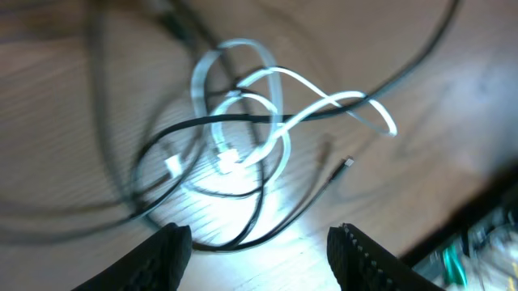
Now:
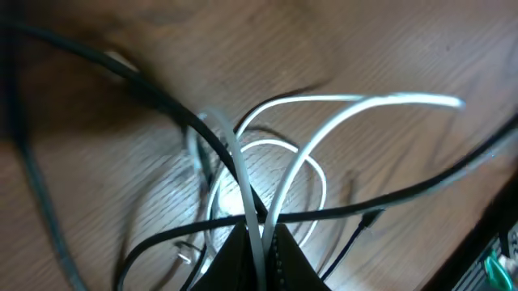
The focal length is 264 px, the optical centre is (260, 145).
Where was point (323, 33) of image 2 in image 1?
[317, 16]
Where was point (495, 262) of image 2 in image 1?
[455, 259]
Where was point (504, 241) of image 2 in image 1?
[465, 240]
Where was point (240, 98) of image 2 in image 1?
[246, 50]
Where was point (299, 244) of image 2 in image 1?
[275, 184]
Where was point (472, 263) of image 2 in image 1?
[432, 254]
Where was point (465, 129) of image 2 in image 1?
[438, 128]
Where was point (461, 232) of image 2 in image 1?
[427, 226]
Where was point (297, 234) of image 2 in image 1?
[274, 175]
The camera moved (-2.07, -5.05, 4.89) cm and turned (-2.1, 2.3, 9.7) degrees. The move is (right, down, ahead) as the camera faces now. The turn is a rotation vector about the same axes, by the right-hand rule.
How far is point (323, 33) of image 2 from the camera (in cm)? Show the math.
Same point in image 1: (317, 16)
Lens distortion: small
With the camera's turn undone = (317, 16) rotated by (2.1, -2.3, -9.7) degrees = (283, -2)
Disparity in x = 283 - 323 = -40 px
Pixels from centre = 283 - 260 = 23 px
Depth = (focal length * move right - pixels from centre * move ahead) / disparity = (264 * (-2.07) - 23 * 4.89) / (-40) = (-546.48 - 112.47) / (-40) = -658.95 / (-40) = 16.5 cm
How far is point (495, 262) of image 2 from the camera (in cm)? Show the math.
Same point in image 1: (455, 259)
Lens distortion: small
With the camera's turn undone = (455, 259) rotated by (2.1, -2.3, -9.7) degrees = (452, 213)
Disparity in y = 213 - 262 = -49 px
Pixels from centre = 213 - 145 = 68 px
Depth = (focal length * move down - pixels from centre * move ahead) / disparity = (264 * (-5.05) - 68 * 4.89) / (-49) = (-1333.2 - 332.52) / (-49) = -1665.72 / (-49) = 34.0 cm
